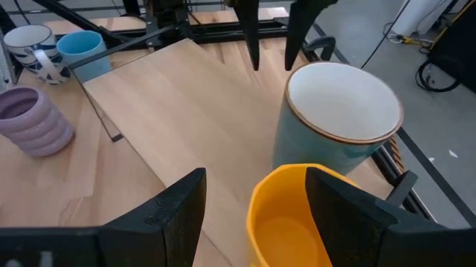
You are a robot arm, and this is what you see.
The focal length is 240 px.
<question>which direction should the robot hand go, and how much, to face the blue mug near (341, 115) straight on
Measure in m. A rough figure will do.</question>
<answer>0.08 to the right; 0.00 up</answer>
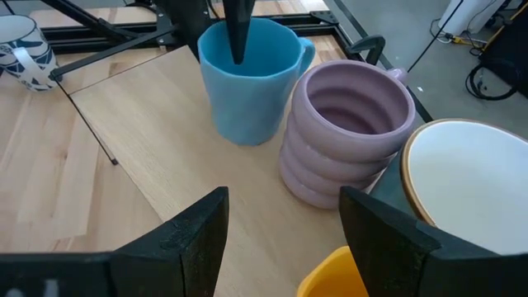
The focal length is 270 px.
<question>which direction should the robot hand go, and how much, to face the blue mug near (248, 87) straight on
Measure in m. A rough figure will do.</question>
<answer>0.02 to the left; 0.03 up</answer>
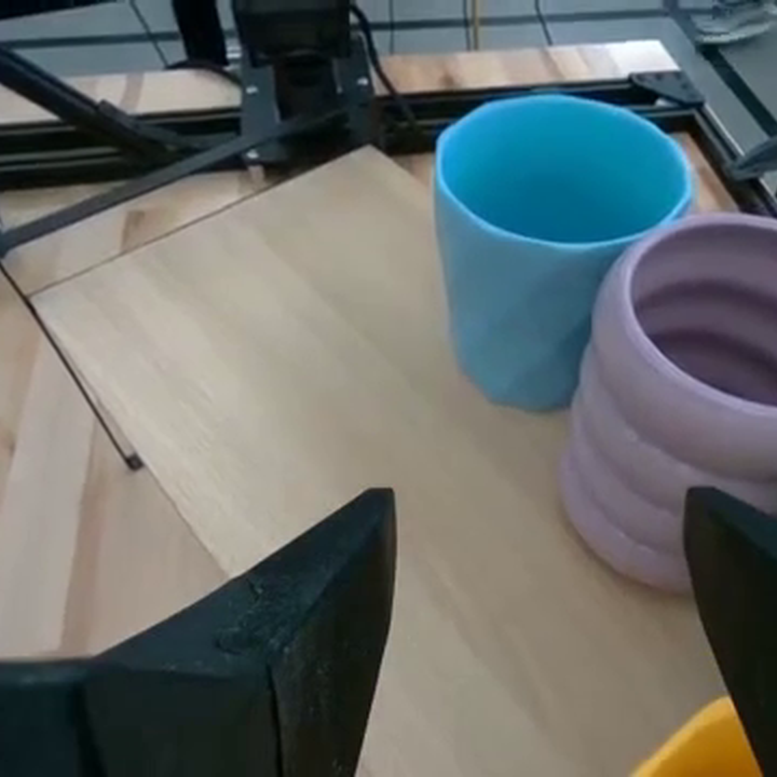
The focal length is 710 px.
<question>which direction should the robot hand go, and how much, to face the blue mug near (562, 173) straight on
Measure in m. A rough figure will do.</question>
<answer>0.02 to the right; 0.04 up</answer>
